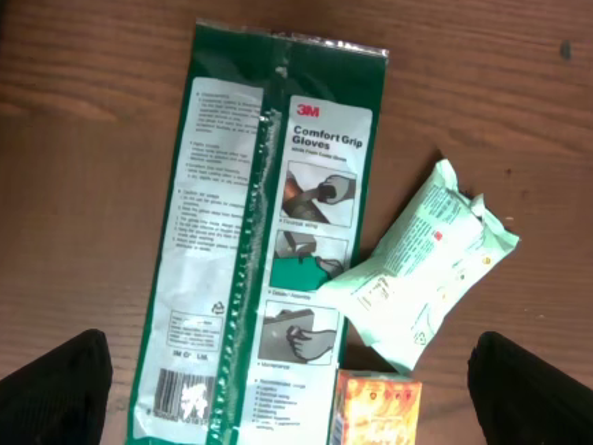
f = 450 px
The separation between the fingertips and the barcode at pixel (181,404) measures twenty-two centimetres.
